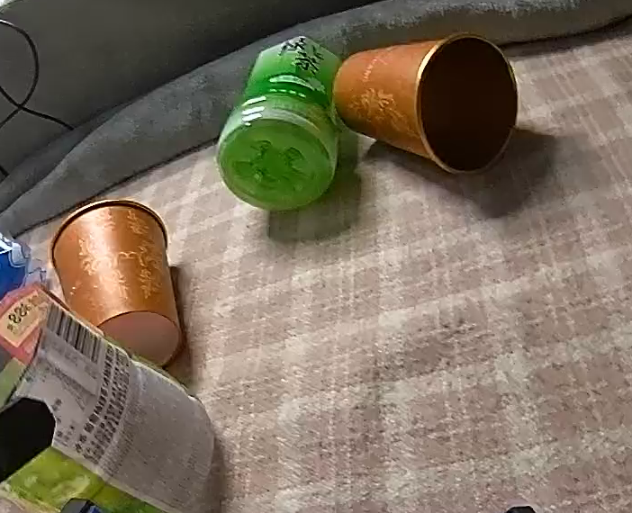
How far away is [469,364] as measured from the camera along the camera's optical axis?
0.20 meters

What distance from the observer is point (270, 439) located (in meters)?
0.22

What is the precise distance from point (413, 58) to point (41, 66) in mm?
330

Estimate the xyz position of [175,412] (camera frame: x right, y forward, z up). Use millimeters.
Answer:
(-54, 202, -59)

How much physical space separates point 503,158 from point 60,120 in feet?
1.24

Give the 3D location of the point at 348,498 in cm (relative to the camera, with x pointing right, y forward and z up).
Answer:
(1.2, 18.6, -8.6)

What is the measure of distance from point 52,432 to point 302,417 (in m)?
0.10

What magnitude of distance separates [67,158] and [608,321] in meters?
0.43

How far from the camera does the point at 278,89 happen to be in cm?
29.7

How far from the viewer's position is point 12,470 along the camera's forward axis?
0.436 ft

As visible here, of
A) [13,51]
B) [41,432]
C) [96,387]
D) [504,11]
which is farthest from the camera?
[13,51]

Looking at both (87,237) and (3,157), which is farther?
(3,157)

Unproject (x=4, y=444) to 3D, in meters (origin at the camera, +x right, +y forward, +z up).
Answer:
(-0.090, 0.135, -0.051)

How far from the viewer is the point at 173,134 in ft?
1.38

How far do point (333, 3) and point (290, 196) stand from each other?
0.587ft

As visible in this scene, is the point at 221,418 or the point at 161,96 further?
the point at 161,96

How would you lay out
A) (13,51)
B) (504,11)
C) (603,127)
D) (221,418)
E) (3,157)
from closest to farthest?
(221,418), (603,127), (504,11), (13,51), (3,157)

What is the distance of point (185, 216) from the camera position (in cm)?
37.0

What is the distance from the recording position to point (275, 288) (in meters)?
0.28

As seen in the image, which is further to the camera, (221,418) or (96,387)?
(221,418)

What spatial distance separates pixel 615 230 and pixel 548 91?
0.12 meters

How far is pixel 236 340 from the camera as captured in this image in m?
0.27

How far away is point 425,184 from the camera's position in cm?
28.7
